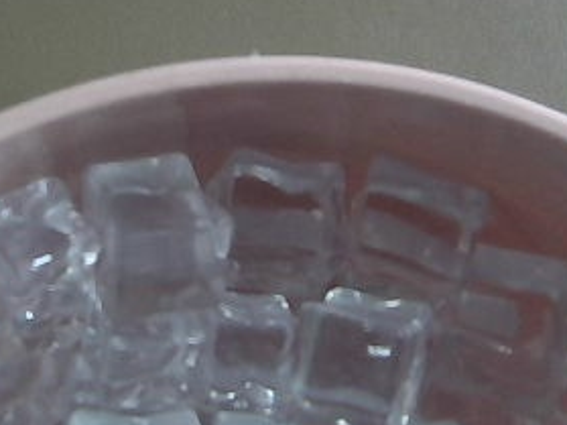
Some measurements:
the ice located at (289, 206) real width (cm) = 2.0
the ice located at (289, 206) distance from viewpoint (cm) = 18.0
